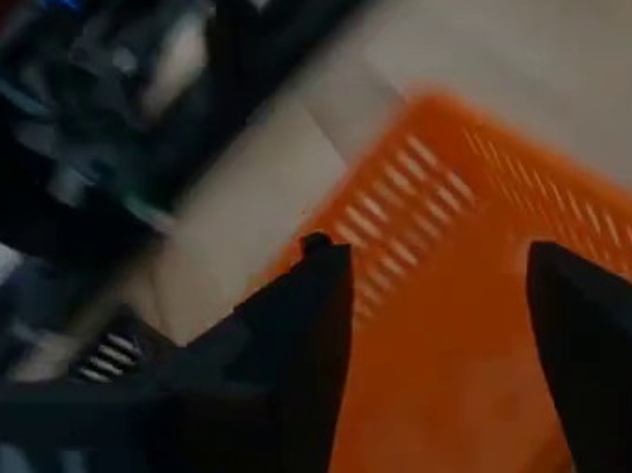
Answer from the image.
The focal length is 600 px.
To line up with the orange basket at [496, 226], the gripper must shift right.
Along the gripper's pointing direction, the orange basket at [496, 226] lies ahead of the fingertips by 124mm.
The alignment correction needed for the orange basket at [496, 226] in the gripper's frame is 29mm right and 50mm down.
